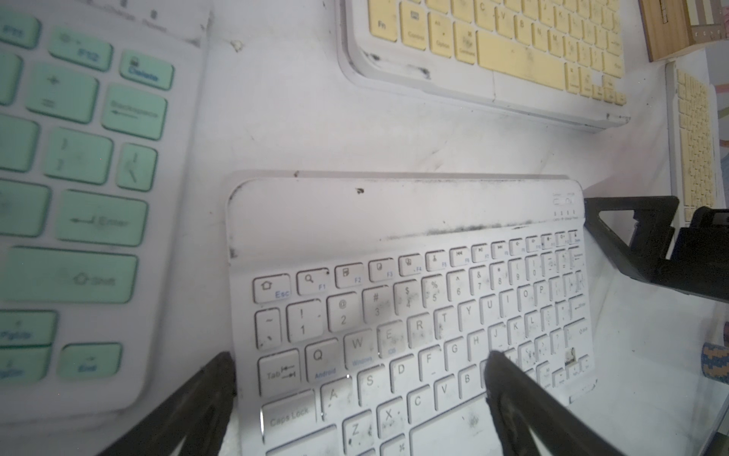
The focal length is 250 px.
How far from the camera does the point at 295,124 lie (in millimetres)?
108

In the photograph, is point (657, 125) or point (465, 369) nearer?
point (465, 369)

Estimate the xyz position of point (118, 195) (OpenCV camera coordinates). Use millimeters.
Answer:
(-79, -8, 83)

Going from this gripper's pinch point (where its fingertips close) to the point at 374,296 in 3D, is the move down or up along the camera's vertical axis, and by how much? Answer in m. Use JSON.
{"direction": "up", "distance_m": 0.018}

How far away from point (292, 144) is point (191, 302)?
2.67 inches

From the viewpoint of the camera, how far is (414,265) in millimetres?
128

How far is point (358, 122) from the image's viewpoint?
12.0 centimetres

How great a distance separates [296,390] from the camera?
4.07 inches

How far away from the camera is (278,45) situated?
0.348 feet

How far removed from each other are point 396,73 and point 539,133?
13.3cm

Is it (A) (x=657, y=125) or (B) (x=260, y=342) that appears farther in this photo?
(A) (x=657, y=125)

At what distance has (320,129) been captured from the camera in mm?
113

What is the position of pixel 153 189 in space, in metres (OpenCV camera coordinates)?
(-0.071, -0.010, 0.087)

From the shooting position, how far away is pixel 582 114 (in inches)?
6.94

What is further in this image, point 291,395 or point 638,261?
point 638,261

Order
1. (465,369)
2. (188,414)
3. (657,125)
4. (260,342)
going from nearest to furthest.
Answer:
1. (188,414)
2. (260,342)
3. (465,369)
4. (657,125)

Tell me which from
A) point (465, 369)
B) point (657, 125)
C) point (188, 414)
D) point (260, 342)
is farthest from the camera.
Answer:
point (657, 125)

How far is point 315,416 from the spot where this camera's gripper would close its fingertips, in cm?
3.4

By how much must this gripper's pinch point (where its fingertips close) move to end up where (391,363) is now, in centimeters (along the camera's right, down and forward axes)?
(1.4, 1.2, 2.7)

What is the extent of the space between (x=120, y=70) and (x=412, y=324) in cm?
14.7

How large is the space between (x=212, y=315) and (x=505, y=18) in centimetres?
20.1

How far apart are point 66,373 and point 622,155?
1.247 ft

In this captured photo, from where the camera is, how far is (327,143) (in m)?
0.114

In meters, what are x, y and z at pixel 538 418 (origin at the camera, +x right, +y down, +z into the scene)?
(0.047, 0.049, 0.068)

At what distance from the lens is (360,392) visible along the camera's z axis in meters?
0.115

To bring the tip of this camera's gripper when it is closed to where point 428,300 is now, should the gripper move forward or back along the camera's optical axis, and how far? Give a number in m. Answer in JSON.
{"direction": "forward", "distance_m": 0.036}
